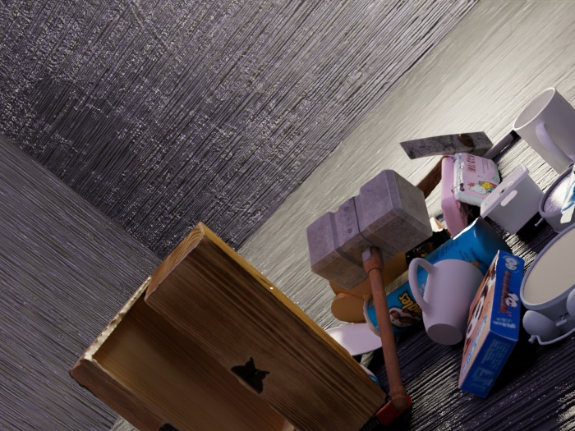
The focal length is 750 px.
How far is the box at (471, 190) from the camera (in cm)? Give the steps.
Edge pixels: (456, 153), (456, 234)
Actual size parallel to the image plane: about 12.8 cm
Apparent size = 234 - 153 = 81 px
Depth = focal length * actual size / apparent size = 750 * 12.8 / 81 = 118.5 cm
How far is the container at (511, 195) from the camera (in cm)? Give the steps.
Edge pixels: (480, 216), (527, 168)
Actual size parallel to the image plane: about 8.8 cm
Apparent size = sqrt((527 - 480)^2 + (216 - 168)^2) = 67 px
Depth = focal length * actual size / apparent size = 750 * 8.8 / 67 = 98.5 cm
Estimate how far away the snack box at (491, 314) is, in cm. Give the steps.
Edge pixels: (507, 252), (480, 397)
Actual size parallel to the image plane: about 15.9 cm
Apparent size = sqrt((507 - 480)^2 + (397 - 252)^2) = 147 px
Depth = focal length * actual size / apparent size = 750 * 15.9 / 147 = 81.1 cm
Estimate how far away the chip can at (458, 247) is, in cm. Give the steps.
Edge pixels: (370, 328), (497, 231)
Actual size parallel to the image plane: about 21.7 cm
Apparent size = sqrt((497 - 370)^2 + (328 - 231)^2) = 160 px
Depth = focal length * actual size / apparent size = 750 * 21.7 / 160 = 101.7 cm
